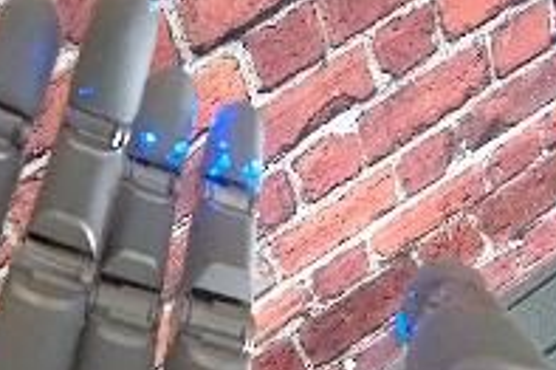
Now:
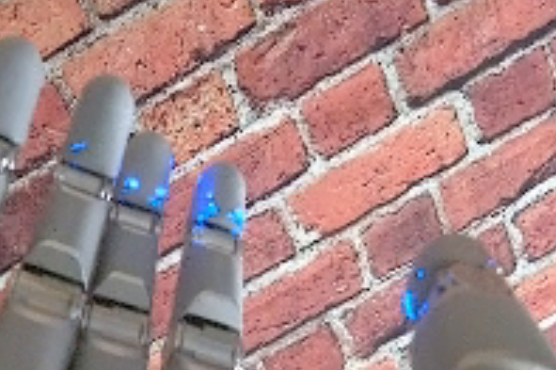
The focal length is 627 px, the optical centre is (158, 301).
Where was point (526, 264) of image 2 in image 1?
[306, 205]
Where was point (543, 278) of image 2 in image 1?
[321, 218]
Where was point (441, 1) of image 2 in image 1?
out of view
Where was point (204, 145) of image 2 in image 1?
out of view
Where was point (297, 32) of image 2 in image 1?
out of view
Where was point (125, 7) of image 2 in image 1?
out of view
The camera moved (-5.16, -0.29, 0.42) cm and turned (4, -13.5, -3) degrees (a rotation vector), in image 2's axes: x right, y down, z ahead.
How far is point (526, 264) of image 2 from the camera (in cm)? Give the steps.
Match in image 1: (306, 205)
Lens distortion: small, but non-square pixels can throw off triangulation
Estimated depth ≈ 67.3 cm
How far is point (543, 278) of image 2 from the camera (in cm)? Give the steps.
Match in image 1: (321, 218)
Lens distortion: small, but non-square pixels can throw off triangulation
Estimated depth ≈ 68.0 cm
